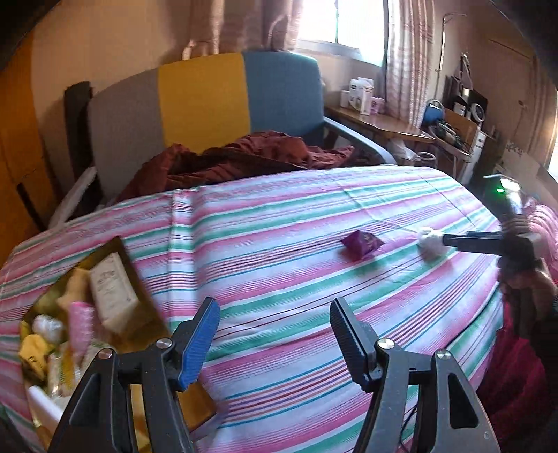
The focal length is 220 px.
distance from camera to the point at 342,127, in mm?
869 mm
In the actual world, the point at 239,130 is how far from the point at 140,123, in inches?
17.7 in
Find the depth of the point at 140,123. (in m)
0.678 m
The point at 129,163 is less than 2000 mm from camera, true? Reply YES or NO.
YES
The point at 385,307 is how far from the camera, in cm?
24.7 cm
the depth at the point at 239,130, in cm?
84.0 cm
